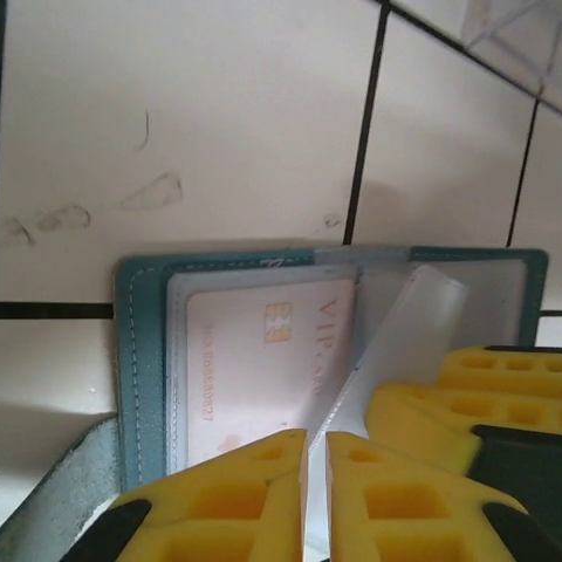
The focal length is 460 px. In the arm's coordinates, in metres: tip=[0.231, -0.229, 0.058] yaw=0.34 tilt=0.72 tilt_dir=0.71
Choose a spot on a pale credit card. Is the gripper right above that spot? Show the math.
Pale credit card: pixel (267, 345)
Going straight down, the gripper lands at: (212, 379)
Gap right in the picture ≈ 0.018 m
Gap up in the picture ≈ 0.005 m
Picture right, in the arm's axes = (cos(yaw), sin(yaw)) = (cos(0.34), sin(0.34)) = (0.943, 0.333)
Picture up, in the arm's axes = (-sin(yaw), cos(yaw)) = (-0.333, 0.943)
Move = gap right × picture right + gap up × picture up = 0.018 × (0.943, 0.333) + 0.005 × (-0.333, 0.943) = (0.015, 0.011) m
New position = tip + move = (0.231, -0.229) + (0.015, 0.011) = (0.246, -0.218) m
Distance to move = √(0.015² + 0.011²) = 0.019 m
Lined up (within 0.02 m)? 0.019 < 0.02, so yes
